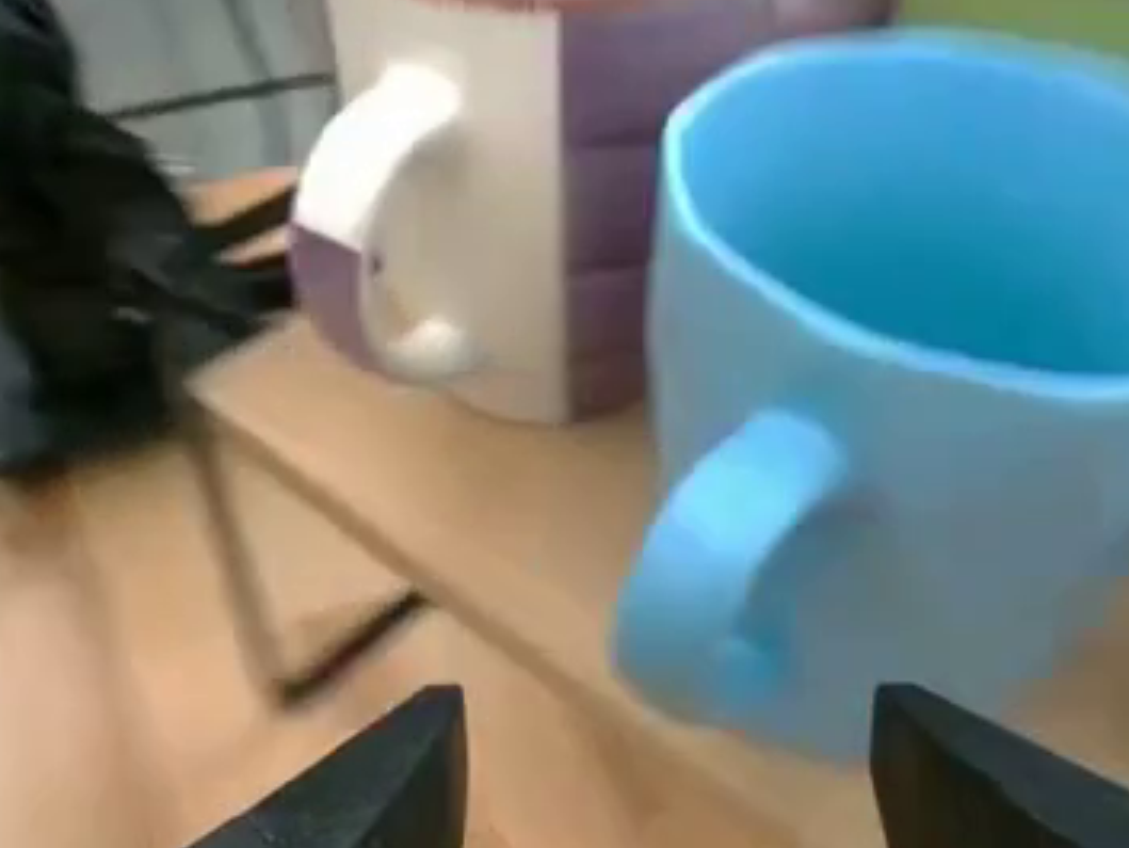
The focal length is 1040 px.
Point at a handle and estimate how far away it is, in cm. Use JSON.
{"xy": [702, 667], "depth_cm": 11.9}
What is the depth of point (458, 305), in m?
0.200
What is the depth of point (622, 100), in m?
0.178
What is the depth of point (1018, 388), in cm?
10.9
